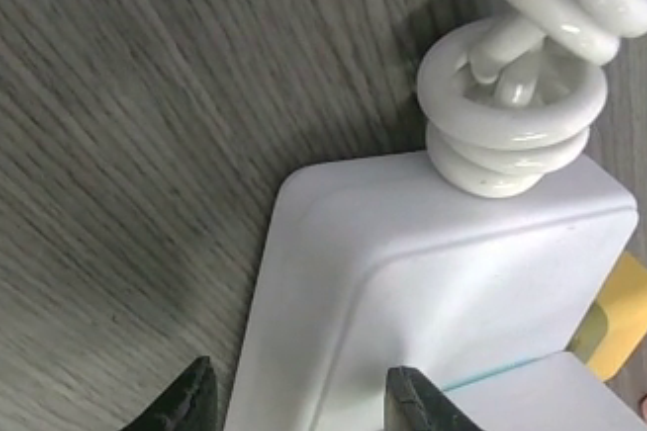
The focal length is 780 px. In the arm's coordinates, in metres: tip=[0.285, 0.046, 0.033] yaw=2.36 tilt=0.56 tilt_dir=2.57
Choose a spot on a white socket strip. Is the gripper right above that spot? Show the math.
White socket strip: at (392, 267)
Spot straight below the gripper: (304, 372)
Error right in the picture ≈ 0.014 m
Error up in the picture ≈ 0.026 m
Picture right, in the arm's axes = (cos(yaw), sin(yaw)) = (cos(2.36), sin(2.36)) = (-0.710, 0.704)
Picture up, in the arm's axes = (-sin(yaw), cos(yaw)) = (-0.704, -0.710)
Move = error right * picture right + error up * picture up = 0.014 * (-0.710, 0.704) + 0.026 * (-0.704, -0.710) = (-0.028, -0.009) m
Target = tip + move = (0.285, 0.046) + (-0.028, -0.009) = (0.257, 0.037) m
Length of the move = sqrt((-0.028)^2 + (-0.009)^2) = 0.029 m
Lined up (within 0.02 m)? 0.029 >= 0.02, so no
